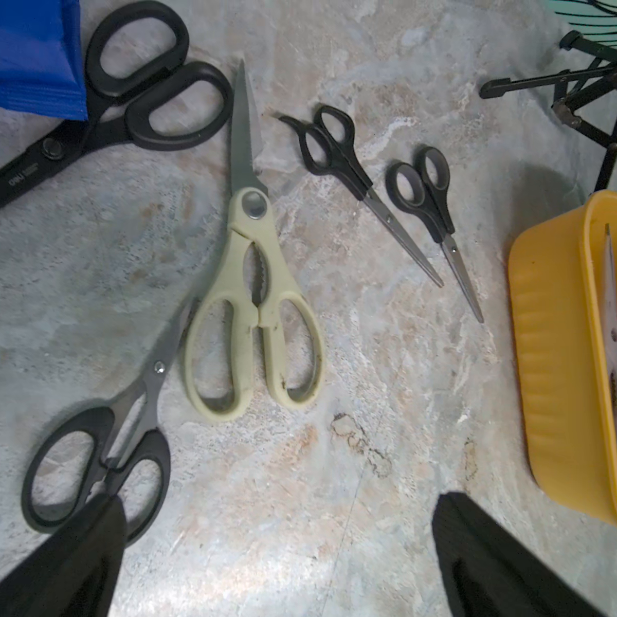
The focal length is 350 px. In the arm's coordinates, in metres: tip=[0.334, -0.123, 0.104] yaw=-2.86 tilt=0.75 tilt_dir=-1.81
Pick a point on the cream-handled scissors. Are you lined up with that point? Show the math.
Cream-handled scissors: pixel (251, 320)
Where the gripper would land if lowered straight down: (203, 446)
Error right in the image ≈ 0.021 m
Error up in the image ≈ 0.063 m
Image right, in the arm's axes = (cos(yaw), sin(yaw)) = (cos(-2.86), sin(-2.86)) = (-0.961, -0.278)
Image up, in the arm's axes = (-sin(yaw), cos(yaw)) = (0.278, -0.961)
Move = error right · image right + error up · image up = 0.021 · (-0.961, -0.278) + 0.063 · (0.278, -0.961) = (-0.003, -0.066) m
New position = tip + move = (0.334, -0.123) + (-0.003, -0.066) = (0.331, -0.189) m
Distance to move = √((-0.003)² + (-0.066)²) = 0.066 m
Lined up (within 0.02 m)? 0.066 ≥ 0.02, so no
